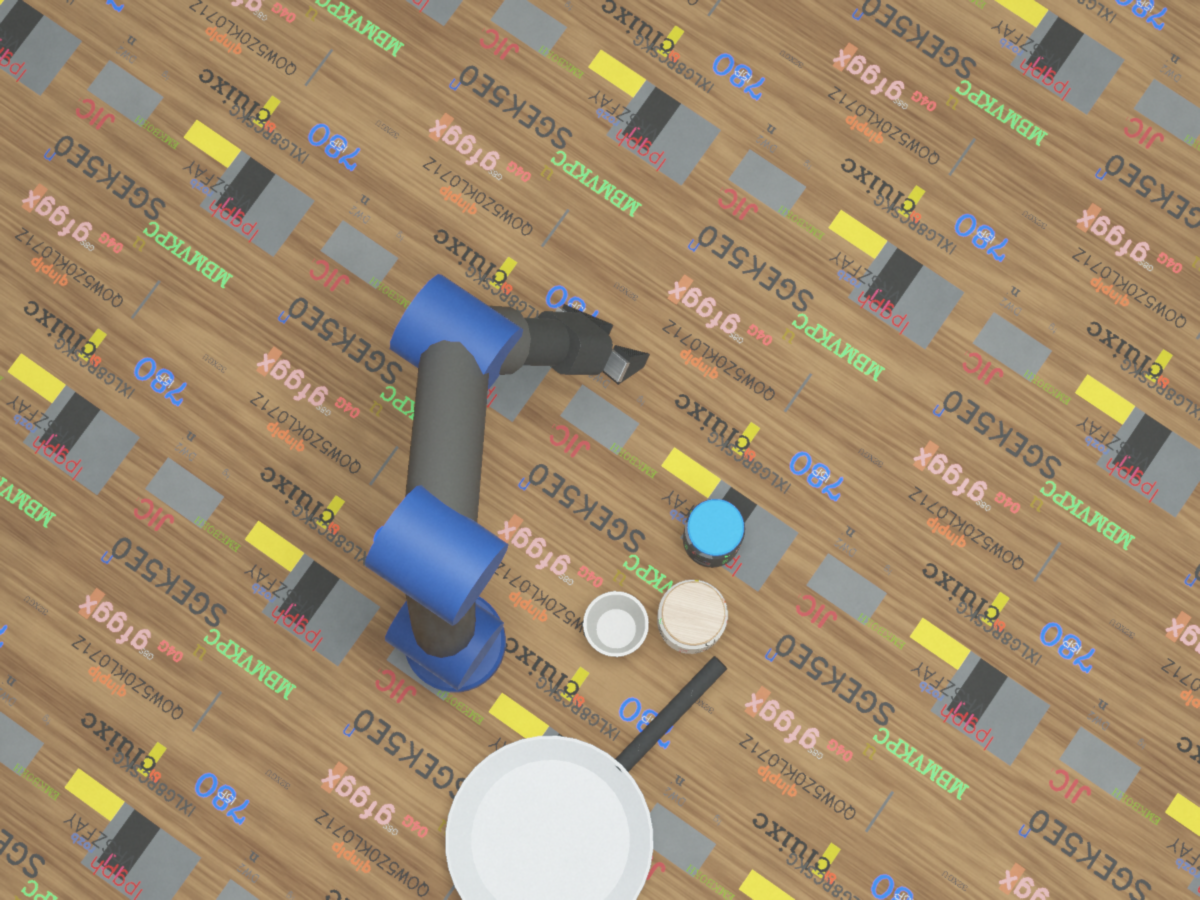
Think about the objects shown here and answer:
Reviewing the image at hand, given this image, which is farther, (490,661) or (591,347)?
(490,661)

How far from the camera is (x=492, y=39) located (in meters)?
2.743

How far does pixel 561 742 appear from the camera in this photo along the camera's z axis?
2.568 m

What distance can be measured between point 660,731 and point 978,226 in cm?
73.3

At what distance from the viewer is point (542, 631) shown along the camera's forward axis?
103.45 inches

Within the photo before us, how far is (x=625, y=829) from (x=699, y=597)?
0.296 meters

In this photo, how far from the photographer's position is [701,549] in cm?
251.7

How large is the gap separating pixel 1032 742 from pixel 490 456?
72.9cm

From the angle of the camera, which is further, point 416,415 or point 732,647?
point 732,647

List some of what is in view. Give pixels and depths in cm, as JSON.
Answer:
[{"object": "pan", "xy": [560, 816], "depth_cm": 258.9}]

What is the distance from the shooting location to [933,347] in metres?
2.676

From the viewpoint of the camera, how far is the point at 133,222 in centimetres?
271.2

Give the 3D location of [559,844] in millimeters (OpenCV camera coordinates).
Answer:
(-48, 463, 2584)

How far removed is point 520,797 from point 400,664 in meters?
0.213

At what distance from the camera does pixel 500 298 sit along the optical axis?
269.2 centimetres

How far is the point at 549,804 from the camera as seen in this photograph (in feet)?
8.503

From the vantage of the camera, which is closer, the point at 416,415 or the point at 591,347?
the point at 416,415

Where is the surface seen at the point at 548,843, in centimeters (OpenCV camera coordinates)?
(-6.0, 46.2, 258.5)
